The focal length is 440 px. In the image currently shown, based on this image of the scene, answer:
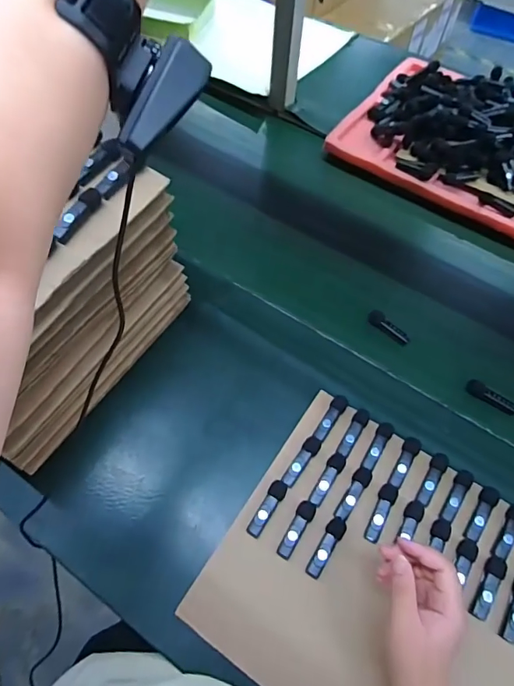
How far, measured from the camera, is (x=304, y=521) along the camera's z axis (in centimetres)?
48.2

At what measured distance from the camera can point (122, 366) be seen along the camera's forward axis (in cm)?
55.6

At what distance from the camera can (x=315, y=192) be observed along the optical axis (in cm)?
90.7

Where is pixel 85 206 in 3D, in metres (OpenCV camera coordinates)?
(-0.174, -0.138, 0.446)

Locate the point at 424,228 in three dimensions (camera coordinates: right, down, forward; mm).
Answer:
(320, -218, 842)

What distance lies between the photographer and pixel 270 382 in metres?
0.600

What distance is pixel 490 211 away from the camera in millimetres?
729

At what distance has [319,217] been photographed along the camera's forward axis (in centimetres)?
92.8

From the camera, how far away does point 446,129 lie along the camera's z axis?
785 mm

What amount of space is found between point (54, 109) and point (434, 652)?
0.465 m

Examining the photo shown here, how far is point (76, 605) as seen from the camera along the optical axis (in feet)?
1.781

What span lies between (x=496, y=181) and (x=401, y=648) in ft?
2.352

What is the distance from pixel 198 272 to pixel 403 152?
449 mm

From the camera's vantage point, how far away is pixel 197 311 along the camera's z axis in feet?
2.076

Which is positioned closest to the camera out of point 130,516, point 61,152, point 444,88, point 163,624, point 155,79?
point 61,152

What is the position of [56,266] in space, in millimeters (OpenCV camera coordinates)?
(-194, -74, 426)

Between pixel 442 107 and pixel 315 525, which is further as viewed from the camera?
pixel 442 107

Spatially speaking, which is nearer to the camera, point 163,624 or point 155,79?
point 155,79

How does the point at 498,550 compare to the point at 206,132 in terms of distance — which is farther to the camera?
the point at 206,132

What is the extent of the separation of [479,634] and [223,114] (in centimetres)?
94.2

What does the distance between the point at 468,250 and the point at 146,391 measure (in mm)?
632

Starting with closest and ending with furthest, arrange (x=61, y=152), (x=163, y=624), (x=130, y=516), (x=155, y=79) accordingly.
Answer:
(x=61, y=152) < (x=155, y=79) < (x=163, y=624) < (x=130, y=516)

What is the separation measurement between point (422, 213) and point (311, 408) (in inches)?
19.44
